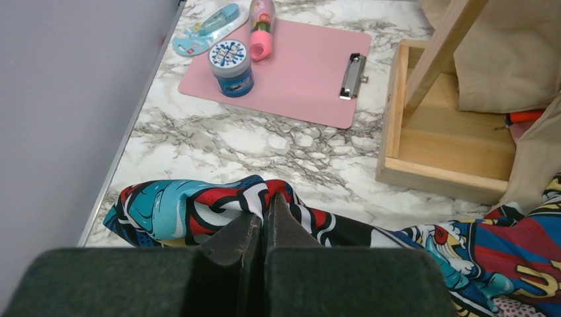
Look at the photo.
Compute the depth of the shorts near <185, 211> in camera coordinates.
The shorts near <185, 211> sits about 13.9 centimeters away.

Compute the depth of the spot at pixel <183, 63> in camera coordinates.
The spot at pixel <183, 63> sits about 53.3 centimeters away.

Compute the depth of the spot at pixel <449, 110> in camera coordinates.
The spot at pixel <449, 110> sits about 45.6 centimeters away.

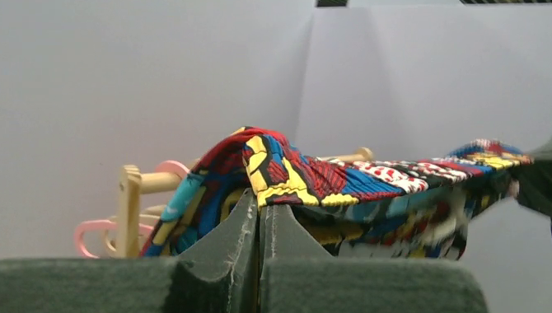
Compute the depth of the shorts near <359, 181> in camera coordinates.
The shorts near <359, 181> sits about 18.1 centimeters away.

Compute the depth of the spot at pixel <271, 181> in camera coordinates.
The spot at pixel <271, 181> sits about 13.8 centimeters away.

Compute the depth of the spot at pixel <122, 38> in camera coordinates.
The spot at pixel <122, 38> sits about 72.2 centimeters away.

